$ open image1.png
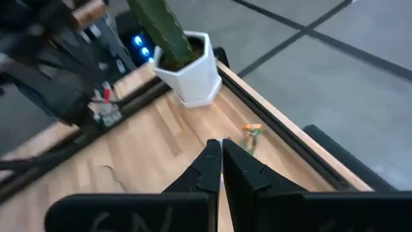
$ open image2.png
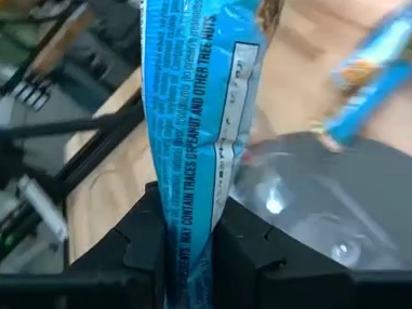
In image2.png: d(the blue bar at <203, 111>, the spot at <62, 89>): 1.85 m
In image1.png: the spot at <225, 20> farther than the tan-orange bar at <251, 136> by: 1.82 m
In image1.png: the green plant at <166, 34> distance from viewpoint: 0.40 m
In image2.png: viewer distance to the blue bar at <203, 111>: 0.07 m
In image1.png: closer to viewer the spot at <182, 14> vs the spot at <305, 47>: The spot at <305, 47>
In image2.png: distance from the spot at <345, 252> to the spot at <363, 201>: 0.05 m
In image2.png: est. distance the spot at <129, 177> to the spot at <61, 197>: 0.21 m
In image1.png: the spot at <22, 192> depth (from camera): 0.57 m
